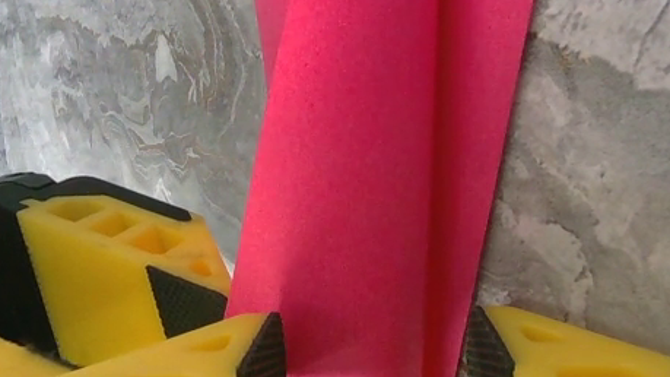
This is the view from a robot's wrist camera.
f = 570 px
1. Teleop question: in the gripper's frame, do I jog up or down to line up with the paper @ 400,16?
Up.
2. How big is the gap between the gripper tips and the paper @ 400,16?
2.0 inches.
